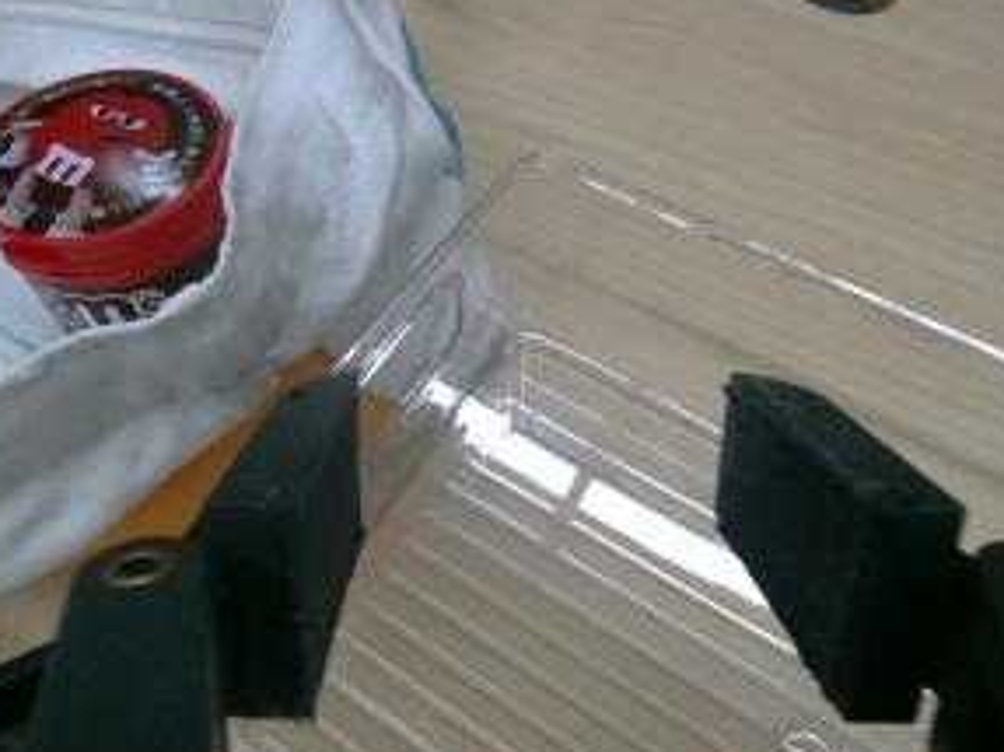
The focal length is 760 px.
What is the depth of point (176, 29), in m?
0.25
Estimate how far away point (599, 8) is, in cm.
34.9
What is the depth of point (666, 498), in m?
0.23
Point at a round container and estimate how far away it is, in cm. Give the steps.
Position in the image: (96, 162)
Edge pixels: (12, 261), (218, 110)
Size in pixels = sqrt((218 - 12)^2 + (261 - 110)^2) = 255 px
Real size ≈ 6.2 cm
Depth = focal length * real size / size in pixels = 760 * 6.2 / 255 = 18.5 cm
